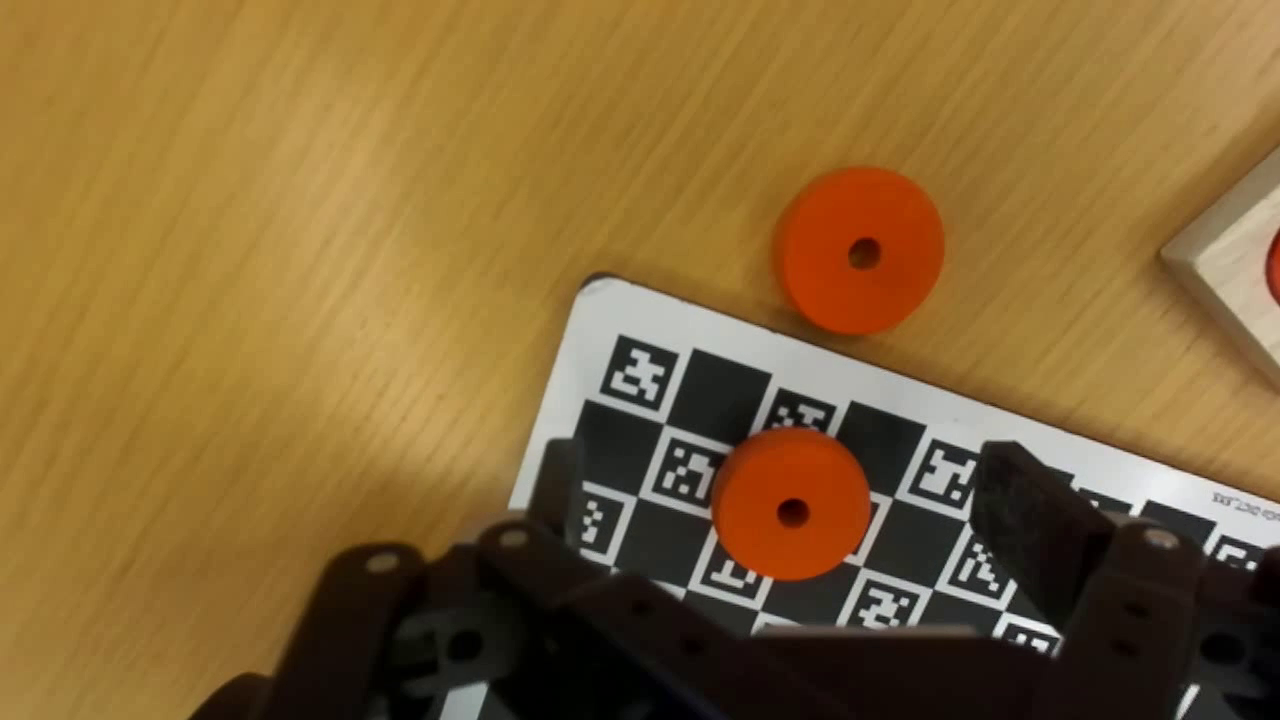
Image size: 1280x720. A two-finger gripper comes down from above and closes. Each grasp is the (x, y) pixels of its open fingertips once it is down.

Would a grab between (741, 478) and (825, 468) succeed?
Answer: No

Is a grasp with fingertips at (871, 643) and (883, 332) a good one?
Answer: No

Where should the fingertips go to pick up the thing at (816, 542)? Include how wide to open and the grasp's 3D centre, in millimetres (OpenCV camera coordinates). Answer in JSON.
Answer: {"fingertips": [[674, 545], [900, 447]], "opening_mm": 60, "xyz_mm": [35, 32, 178]}

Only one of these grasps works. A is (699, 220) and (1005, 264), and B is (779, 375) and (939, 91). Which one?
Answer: A

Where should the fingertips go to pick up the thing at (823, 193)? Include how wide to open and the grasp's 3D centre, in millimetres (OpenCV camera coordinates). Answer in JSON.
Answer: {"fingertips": [[706, 293], [1005, 207]], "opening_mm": 69, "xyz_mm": [48, -26, 168]}

